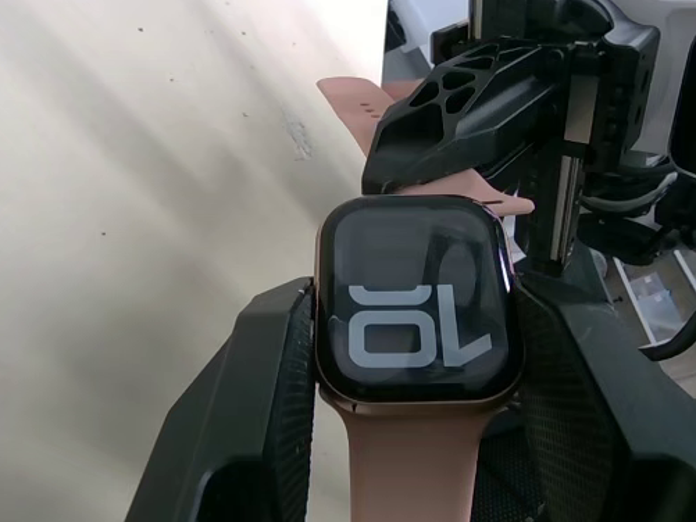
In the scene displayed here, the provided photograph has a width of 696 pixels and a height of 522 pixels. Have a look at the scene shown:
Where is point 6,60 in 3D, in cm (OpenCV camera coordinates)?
(-7.8, -4.6, 12.5)

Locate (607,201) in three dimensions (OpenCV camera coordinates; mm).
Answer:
(109, -25, 223)

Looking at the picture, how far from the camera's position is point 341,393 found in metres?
0.086

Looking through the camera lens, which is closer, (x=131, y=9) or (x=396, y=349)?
(x=396, y=349)

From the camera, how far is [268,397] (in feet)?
0.215

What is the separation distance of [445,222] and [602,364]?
41mm

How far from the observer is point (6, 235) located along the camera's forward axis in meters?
0.112

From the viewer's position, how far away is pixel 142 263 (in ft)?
0.455

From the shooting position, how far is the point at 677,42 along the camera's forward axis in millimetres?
138

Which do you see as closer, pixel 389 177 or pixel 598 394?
pixel 598 394

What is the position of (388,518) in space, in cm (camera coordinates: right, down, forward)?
(0.7, 4.4, 9.4)

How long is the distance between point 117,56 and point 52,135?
1.60 inches

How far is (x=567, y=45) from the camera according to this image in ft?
0.446

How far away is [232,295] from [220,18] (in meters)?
0.119

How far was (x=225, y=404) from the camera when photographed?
0.066 metres

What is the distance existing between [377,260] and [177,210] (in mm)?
80

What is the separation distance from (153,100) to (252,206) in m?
0.045

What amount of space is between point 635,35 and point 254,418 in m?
0.136

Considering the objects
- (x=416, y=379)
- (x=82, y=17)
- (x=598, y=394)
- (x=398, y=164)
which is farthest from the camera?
(x=82, y=17)

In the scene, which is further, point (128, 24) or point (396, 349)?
point (128, 24)

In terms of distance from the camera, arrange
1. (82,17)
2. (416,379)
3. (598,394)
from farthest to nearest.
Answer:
(82,17) > (416,379) > (598,394)

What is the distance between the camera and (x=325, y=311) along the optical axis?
0.092 metres

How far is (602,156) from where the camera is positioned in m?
0.147
